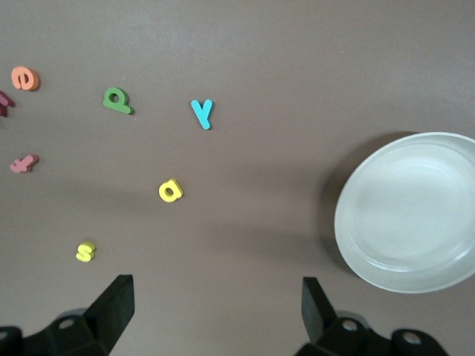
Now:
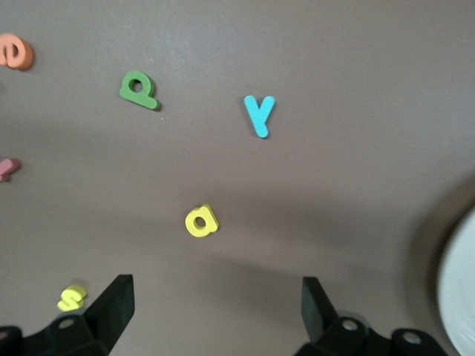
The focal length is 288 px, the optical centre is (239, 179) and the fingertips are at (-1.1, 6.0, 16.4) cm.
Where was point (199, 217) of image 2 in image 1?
[168, 188]
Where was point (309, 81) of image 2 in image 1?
[236, 86]
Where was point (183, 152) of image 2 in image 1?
[152, 143]
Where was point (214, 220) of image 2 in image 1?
[179, 189]
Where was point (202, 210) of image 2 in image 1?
[169, 182]
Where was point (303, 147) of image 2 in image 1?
[236, 134]
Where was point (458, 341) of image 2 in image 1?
[359, 268]
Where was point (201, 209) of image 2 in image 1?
[169, 182]
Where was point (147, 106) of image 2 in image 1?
[123, 112]
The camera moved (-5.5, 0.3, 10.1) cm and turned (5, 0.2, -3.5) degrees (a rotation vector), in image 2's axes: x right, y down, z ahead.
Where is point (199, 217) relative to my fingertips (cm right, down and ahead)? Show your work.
Match in image 1: (168, 188)
Lens distortion: small
Corrected for the turn = (168, 188) rotated by (-5, -0.2, 3.5) degrees = (165, 209)
Disparity in x = 165 - 199 = -34 px
Pixels from centre = 165 - 239 = -74 px
Depth = (focal length * move right - pixels from centre * move ahead) / disparity = (288 * (-5.5) - (-74) * 10.1) / (-34) = (-1584 - (-747.4)) / (-34) = -836.6 / (-34) = 24.6 cm
Right of the camera = (x - centre x) * depth / focal length = (199 - 239) * 24.6 / 288 = -3.4 cm
Down from the camera = (y - centre y) * depth / focal length = (217 - 179) * 24.6 / 288 = 3.2 cm
Offset = (right, down, depth) - fingertips = (-3.4, 3.2, 24.6) - (-1.1, 6.0, 16.4) = (-2.3, -2.8, 8.2) cm
Is that point where the fingertips would close? no
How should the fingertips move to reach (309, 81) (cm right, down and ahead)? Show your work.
Match in image 1: (236, 86)
Lens distortion: small
Corrected for the turn = (236, 86) rotated by (-5, -0.2, 3.5) degrees = (240, 113)
Disparity in x = 240 - 309 = -69 px
Pixels from centre = 240 - 239 = 1 px
Depth = (focal length * move right - pixels from centre * move ahead) / disparity = (288 * (-5.5) - 1 * 10.1) / (-69) = (-1584 - 10.1) / (-69) = -1594.1 / (-69) = 23.1 cm
Right of the camera = (x - centre x) * depth / focal length = (309 - 239) * 23.1 / 288 = 5.6 cm
Down from the camera = (y - centre y) * depth / focal length = (81 - 179) * 23.1 / 288 = -7.9 cm
Offset = (right, down, depth) - fingertips = (5.6, -7.9, 23.1) - (-1.1, 6.0, 16.4) = (6.7, -13.9, 6.7) cm
Is that point where the fingertips would close? no
